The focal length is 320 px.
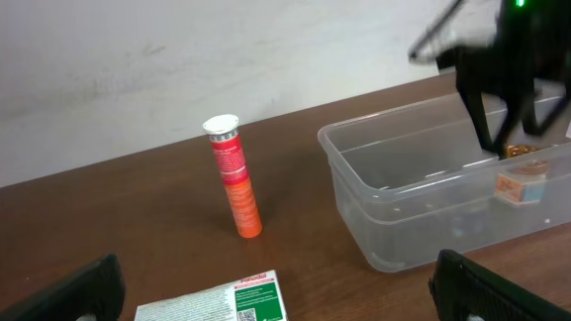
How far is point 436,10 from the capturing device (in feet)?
2.073

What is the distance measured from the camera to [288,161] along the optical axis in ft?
1.602

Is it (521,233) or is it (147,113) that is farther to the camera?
(147,113)

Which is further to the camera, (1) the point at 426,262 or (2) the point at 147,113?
(2) the point at 147,113

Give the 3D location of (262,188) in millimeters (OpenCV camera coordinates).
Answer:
(-31, 38, 440)

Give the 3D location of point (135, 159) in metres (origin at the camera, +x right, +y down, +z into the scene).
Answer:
(-0.278, -0.003, 0.587)

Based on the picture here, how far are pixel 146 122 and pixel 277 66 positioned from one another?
267 mm

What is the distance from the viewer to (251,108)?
0.633 meters

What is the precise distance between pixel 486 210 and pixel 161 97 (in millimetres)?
527

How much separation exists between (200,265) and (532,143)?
1.274 feet

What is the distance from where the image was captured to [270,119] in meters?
0.642

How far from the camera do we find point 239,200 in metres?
0.334

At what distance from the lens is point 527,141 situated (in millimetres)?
358

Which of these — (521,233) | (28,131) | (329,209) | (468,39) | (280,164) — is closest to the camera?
(521,233)

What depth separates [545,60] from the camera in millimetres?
254

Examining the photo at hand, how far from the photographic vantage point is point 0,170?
572 millimetres

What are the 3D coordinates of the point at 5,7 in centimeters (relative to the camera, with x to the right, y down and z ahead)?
(-42.2, -23.1, 47.1)

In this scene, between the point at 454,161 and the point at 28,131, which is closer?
the point at 454,161

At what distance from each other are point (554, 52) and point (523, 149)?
11.3cm

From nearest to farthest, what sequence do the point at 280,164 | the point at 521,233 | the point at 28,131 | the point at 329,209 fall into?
the point at 521,233 → the point at 329,209 → the point at 280,164 → the point at 28,131

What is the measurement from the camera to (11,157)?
566 millimetres

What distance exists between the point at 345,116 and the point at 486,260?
35.6 centimetres

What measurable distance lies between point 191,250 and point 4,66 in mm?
452
